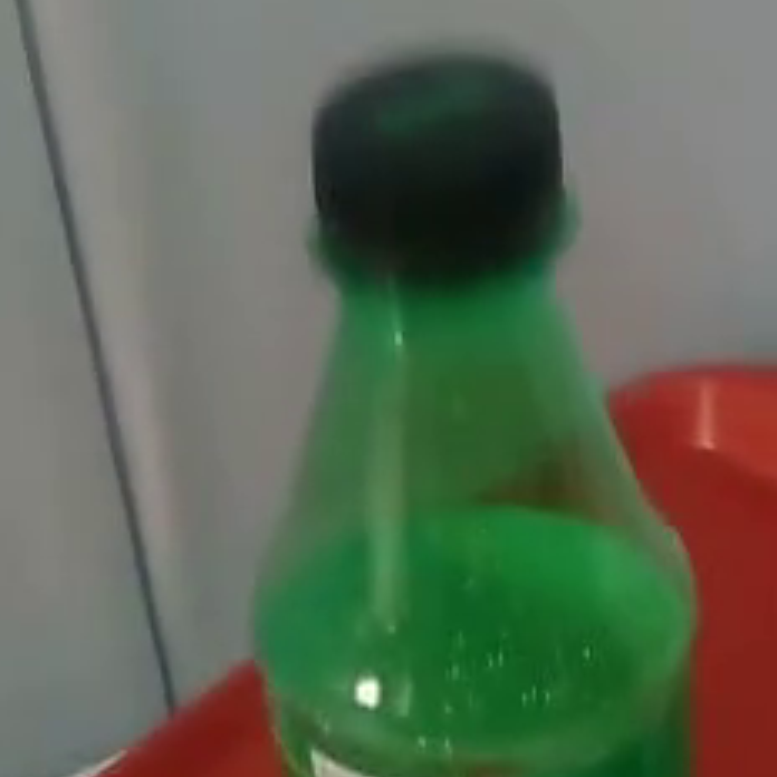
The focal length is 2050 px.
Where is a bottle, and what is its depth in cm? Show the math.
Location: (477, 594)
Edge pixels: (268, 690), (683, 695)
Size in pixels = √((683 − 268)² + (695 − 690)²) = 415 px
Real size ≈ 5.7 cm
Depth = focal length × real size / size in pixels = 2050 × 5.7 / 415 = 28.2 cm
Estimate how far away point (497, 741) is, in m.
0.275
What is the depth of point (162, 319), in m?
0.483
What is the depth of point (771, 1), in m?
0.516
